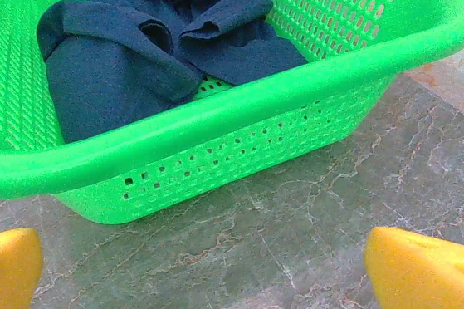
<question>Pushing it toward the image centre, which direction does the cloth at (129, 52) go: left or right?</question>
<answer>Right</answer>
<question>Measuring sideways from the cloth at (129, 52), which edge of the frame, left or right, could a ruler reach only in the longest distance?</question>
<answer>Right</answer>
